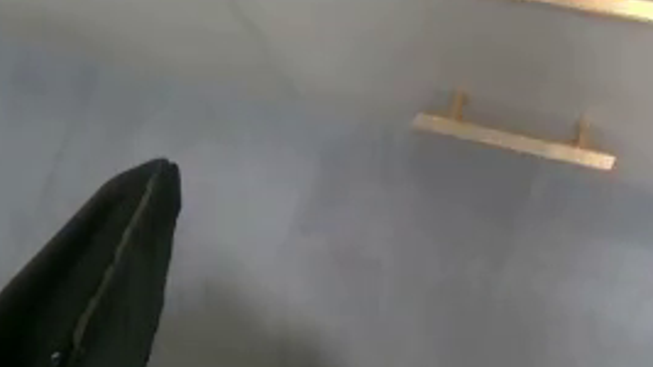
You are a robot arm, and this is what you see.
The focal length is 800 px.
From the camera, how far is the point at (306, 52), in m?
About 0.654m
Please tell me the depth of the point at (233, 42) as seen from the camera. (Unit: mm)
About 685mm
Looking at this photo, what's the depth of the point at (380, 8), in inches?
About 20.7in
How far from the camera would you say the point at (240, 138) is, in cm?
About 84.4cm
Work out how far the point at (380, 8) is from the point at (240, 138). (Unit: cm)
About 34.7cm
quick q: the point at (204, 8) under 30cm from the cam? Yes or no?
No
